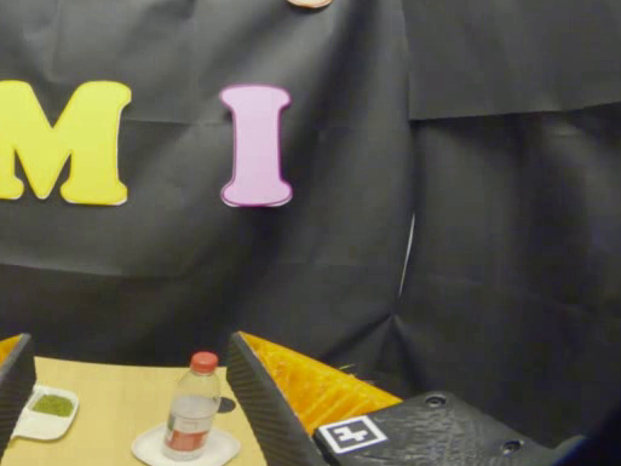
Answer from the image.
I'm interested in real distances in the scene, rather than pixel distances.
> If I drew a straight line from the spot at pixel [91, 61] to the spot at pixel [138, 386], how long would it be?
~784 mm
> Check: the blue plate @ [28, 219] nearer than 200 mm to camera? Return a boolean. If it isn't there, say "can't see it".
can't see it
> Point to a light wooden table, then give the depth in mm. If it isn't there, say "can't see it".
[87, 449], 409 mm
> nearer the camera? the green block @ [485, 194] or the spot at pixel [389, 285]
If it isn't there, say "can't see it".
can't see it
